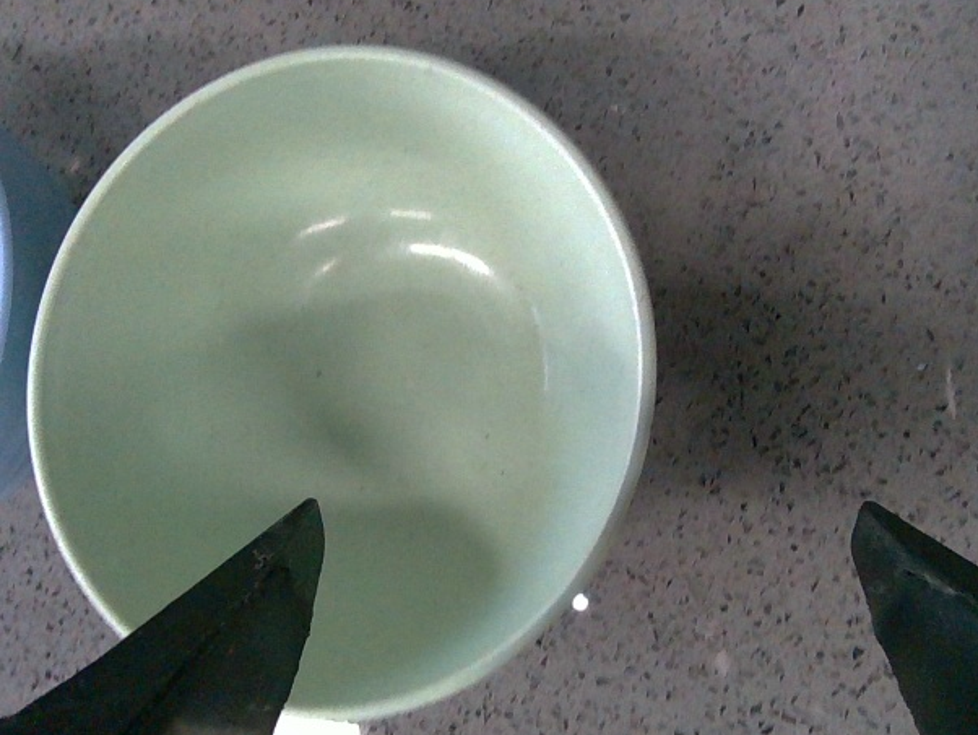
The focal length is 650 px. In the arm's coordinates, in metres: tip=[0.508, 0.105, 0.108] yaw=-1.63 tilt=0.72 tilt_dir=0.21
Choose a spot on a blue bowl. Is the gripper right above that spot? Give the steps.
Blue bowl: at (38, 210)
Spot straight below the gripper: (581, 513)
Offset right in the picture ≈ -0.133 m
Offset up in the picture ≈ 0.067 m
Picture right, in the arm's axes = (cos(yaw), sin(yaw)) = (cos(-1.63), sin(-1.63)) = (-0.059, -0.998)
Picture up, in the arm's axes = (-sin(yaw), cos(yaw)) = (0.998, -0.059)
Move = offset right * picture right + offset up * picture up = -0.133 * (-0.059, -0.998) + 0.067 * (0.998, -0.059) = (0.075, 0.129) m
Target = tip + move = (0.508, 0.105) + (0.075, 0.129) = (0.583, 0.234) m
Distance to move = sqrt(0.075^2 + 0.129^2) = 0.149 m
Lined up (within 0.02 m)? 0.149 >= 0.02, so no
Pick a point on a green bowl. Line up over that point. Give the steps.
Green bowl: at (351, 287)
Spot straight below the gripper: (581, 513)
Offset right in the picture ≈ -0.070 m
Offset up in the picture ≈ 0.057 m
Picture right, in the arm's axes = (cos(yaw), sin(yaw)) = (cos(-1.63), sin(-1.63)) = (-0.059, -0.998)
Picture up, in the arm's axes = (-sin(yaw), cos(yaw)) = (0.998, -0.059)
Move = offset right * picture right + offset up * picture up = -0.070 * (-0.059, -0.998) + 0.057 * (0.998, -0.059) = (0.061, 0.066) m
Target = tip + move = (0.508, 0.105) + (0.061, 0.066) = (0.569, 0.171) m
Distance to move = sqrt(0.061^2 + 0.066^2) = 0.090 m
Lined up before the move (within 0.02 m)? 0.090 >= 0.02, so no
